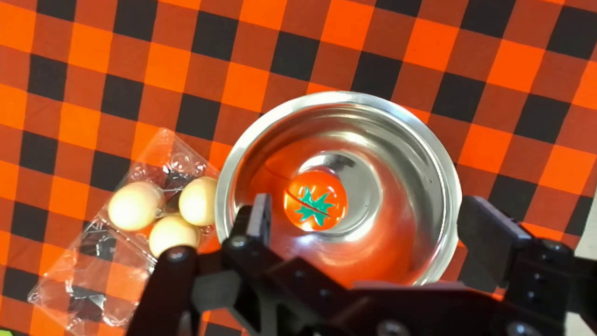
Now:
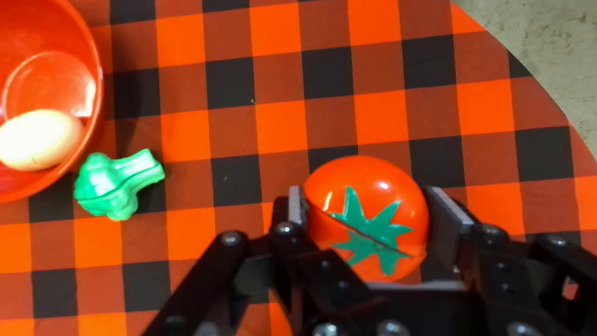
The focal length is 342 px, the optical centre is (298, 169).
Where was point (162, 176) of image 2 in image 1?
out of view
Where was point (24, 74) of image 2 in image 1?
out of view
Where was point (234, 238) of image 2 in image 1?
on the gripper
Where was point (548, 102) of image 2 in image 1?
out of view
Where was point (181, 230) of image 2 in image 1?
out of view
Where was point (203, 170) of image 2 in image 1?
out of view
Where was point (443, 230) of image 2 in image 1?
on the gripper
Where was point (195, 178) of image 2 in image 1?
out of view
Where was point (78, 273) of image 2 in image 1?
[160, 6]
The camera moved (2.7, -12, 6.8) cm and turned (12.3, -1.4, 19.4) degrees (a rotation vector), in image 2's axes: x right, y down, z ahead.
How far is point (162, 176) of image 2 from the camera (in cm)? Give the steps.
Same point in image 1: out of view, so can't triangulate
Estimated depth: about 27.5 cm
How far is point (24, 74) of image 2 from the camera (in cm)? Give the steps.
Same point in image 1: out of view, so can't triangulate
Estimated depth: about 29.7 cm
